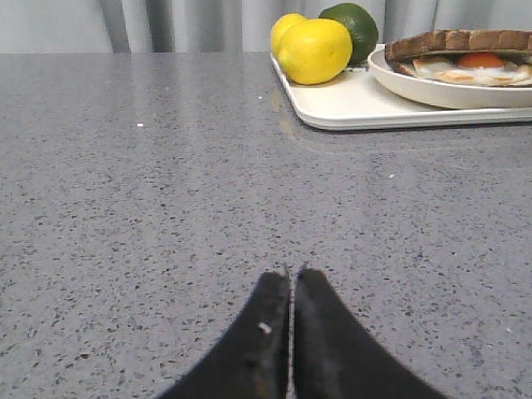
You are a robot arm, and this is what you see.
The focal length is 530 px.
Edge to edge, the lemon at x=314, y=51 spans 7.7 cm.
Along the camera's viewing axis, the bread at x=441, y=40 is 46.6 cm out.
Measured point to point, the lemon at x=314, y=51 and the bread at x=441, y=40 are 11.7 cm apart.
